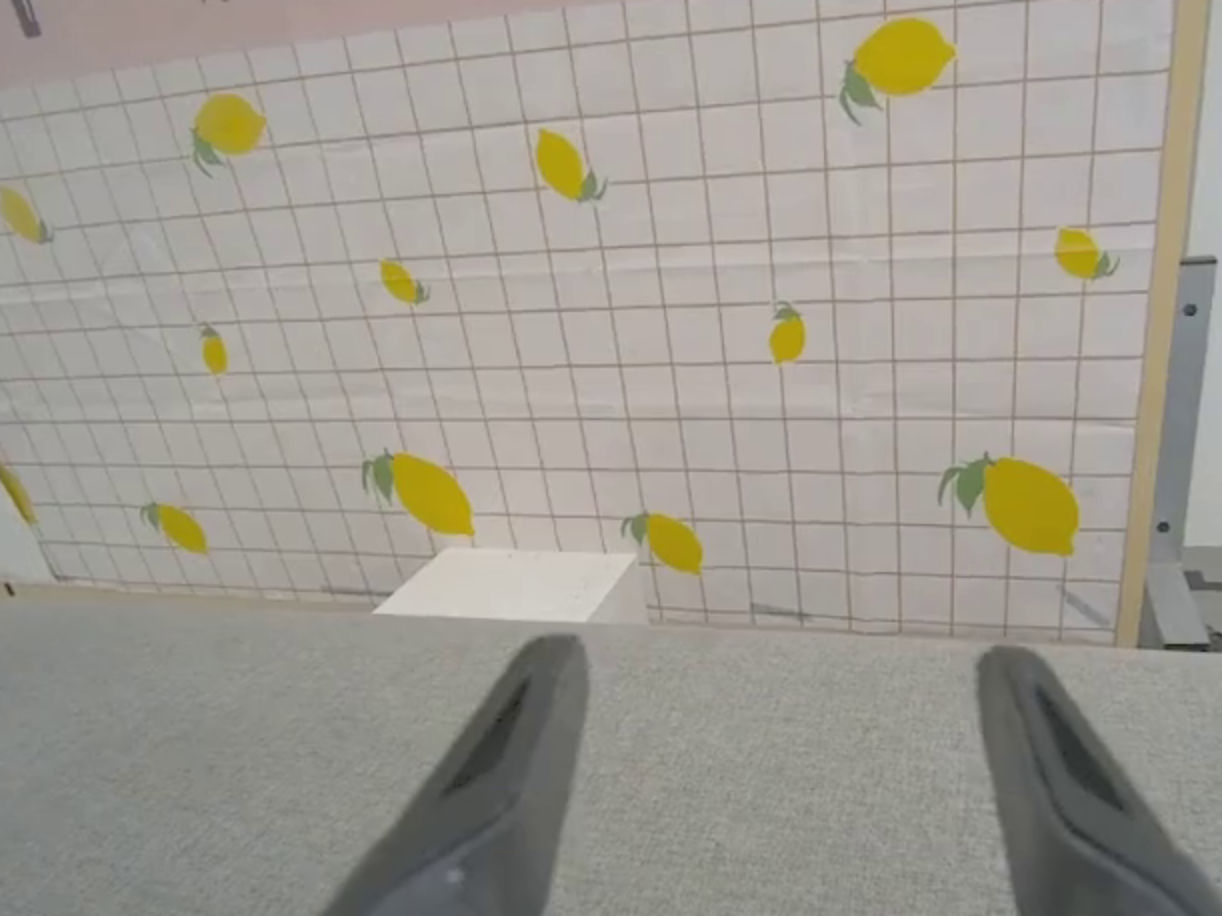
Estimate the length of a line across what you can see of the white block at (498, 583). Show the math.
Actual size: about 24.1 cm
Edges: (408, 580), (645, 590)
Size in pixels = sqrt((645 - 408)^2 + (590 - 580)^2) = 237 px
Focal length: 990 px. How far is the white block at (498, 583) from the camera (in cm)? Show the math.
Distance = focal length * actual size / size in pixels = 990 * 24.1 / 237 = 100.7 cm
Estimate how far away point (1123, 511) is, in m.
0.84
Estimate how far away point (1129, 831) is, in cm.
8.0
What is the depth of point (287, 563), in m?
1.12
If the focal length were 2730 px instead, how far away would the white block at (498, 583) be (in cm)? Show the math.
Distance = focal length * actual size / size in pixels = 2730 * 24.1 / 237 = 277.6 cm
